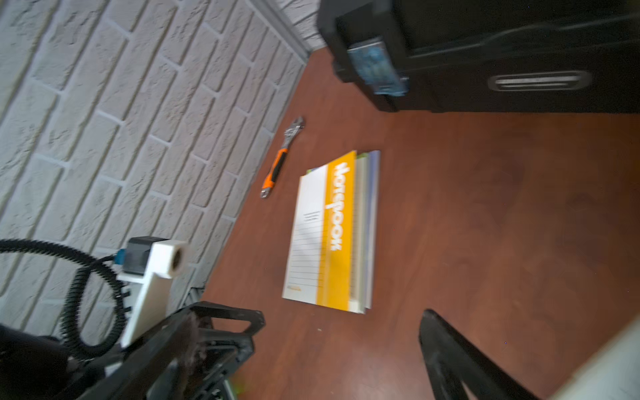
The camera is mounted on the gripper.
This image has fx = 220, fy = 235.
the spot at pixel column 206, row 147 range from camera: 587mm
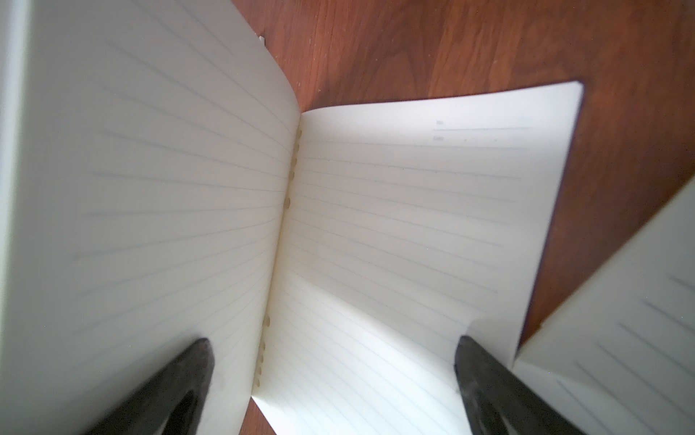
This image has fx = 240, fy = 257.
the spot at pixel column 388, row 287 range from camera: 121mm
